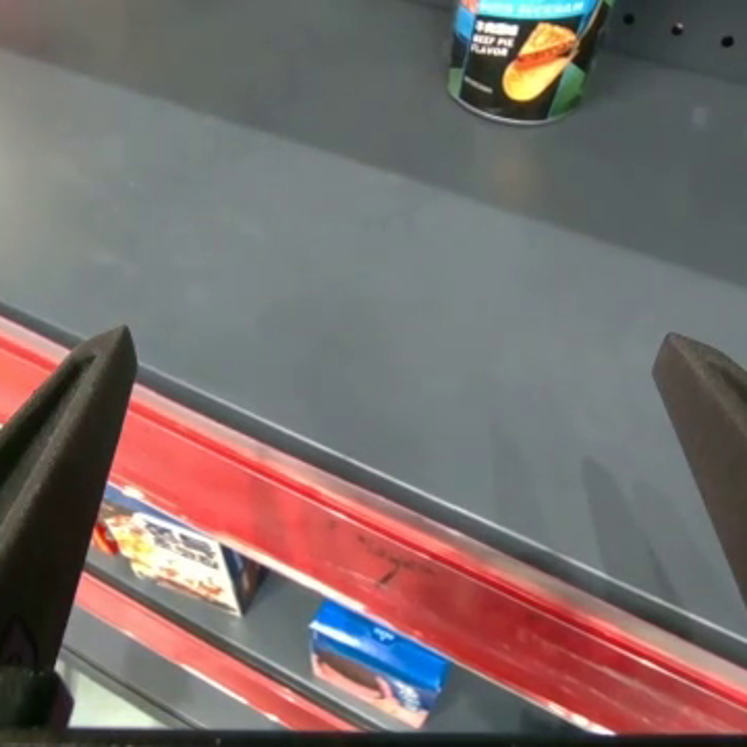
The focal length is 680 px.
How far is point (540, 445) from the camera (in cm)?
24.1
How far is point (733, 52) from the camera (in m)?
0.368
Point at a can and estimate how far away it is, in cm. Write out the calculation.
Position in the image: (523, 40)
Edges: (451, 62), (590, 62)
Size in the image = 590 - 451 = 139 px
Actual size ≈ 6.7 cm
Depth = focal length * actual size / size in the image = 680 * 6.7 / 139 = 32.8 cm
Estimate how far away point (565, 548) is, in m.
0.214
